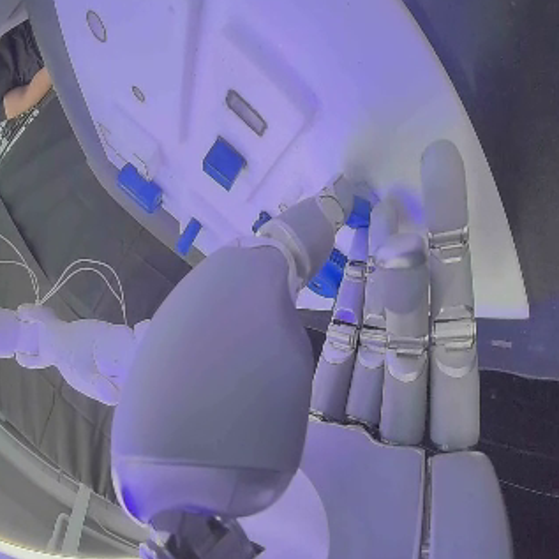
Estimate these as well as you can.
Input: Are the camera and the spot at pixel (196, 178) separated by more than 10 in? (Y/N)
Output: N.
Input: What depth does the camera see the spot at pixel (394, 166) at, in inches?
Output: 3.9 in.
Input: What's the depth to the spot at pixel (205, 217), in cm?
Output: 25.4 cm.
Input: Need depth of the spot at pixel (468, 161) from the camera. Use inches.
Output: 3.0 in.
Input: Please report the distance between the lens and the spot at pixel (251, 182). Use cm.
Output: 16.1 cm.
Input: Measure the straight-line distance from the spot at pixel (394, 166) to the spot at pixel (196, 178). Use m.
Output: 0.181 m.
